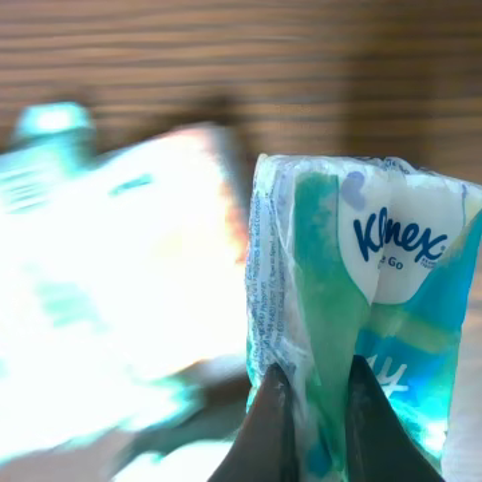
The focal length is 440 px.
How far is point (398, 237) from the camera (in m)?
0.088
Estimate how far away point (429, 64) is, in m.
0.144
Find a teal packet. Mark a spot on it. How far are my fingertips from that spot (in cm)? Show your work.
Where the fingertips would meet: pixel (305, 398), depth ≈ 9.5 cm
Teal packet: pixel (366, 225), depth ≈ 8.4 cm
Ahead = object depth - fingertip depth = 8.4 - 9.5 = -1.1 cm
Right of the fingertips ≈ 1.2 cm
Down from the fingertips ≈ -3.7 cm
Total distance = sqrt(ahead^2 + right^2 + down^2) = sqrt((-1.1)^2 + 1.2^2 + (-3.7)^2) = 4.0 cm
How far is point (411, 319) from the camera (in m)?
0.092
